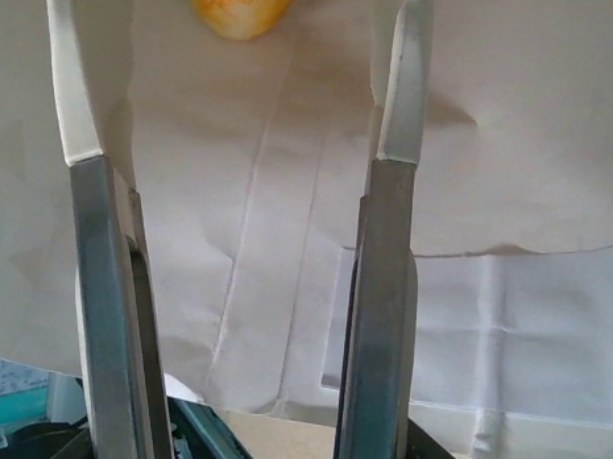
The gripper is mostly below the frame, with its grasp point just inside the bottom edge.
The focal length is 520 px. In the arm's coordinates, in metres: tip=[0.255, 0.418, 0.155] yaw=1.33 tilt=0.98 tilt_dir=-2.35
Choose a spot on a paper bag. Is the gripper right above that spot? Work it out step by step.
Paper bag: at (534, 122)
Spot straight below the gripper: (252, 439)
Gap right in the picture ≈ -0.013 m, ignoring height (the point only appears right of the landing spot because of the viewpoint)
Gap up in the picture ≈ 0.080 m
Picture right, in the arm's axes = (cos(yaw), sin(yaw)) = (cos(1.33), sin(1.33)) = (0.238, 0.971)
Picture up, in the arm's axes = (-sin(yaw), cos(yaw)) = (-0.971, 0.238)
Move = gap right × picture right + gap up × picture up = -0.013 × (0.238, 0.971) + 0.080 × (-0.971, 0.238) = (-0.081, 0.006) m
Target = tip + move = (0.255, 0.418) + (-0.081, 0.006) = (0.174, 0.424) m
Length of the move = √((-0.081)² + 0.006²) = 0.081 m
Lined up (within 0.02 m)? 0.081 ≥ 0.02, so no
